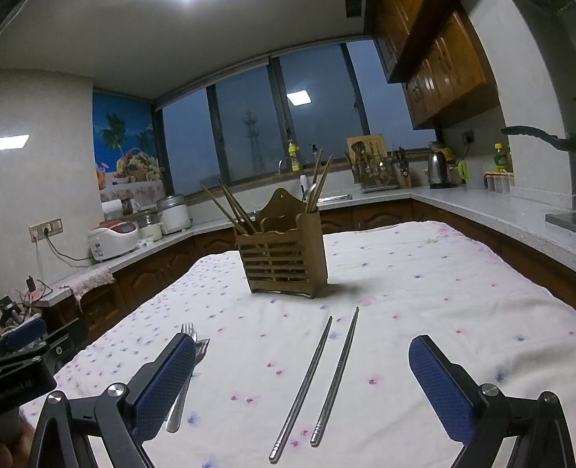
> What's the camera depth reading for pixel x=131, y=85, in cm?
178.5 centimeters
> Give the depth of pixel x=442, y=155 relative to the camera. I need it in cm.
125.0 centimeters
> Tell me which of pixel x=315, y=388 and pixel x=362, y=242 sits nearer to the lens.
pixel x=315, y=388
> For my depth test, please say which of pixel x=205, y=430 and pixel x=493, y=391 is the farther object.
pixel x=205, y=430
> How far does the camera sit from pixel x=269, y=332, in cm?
33.4 centimeters
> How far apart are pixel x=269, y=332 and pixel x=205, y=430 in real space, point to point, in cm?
17.4 centimeters
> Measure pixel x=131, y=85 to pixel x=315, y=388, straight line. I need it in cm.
268.3 centimeters
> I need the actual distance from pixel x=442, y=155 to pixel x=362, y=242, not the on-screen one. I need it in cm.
103.7 centimeters
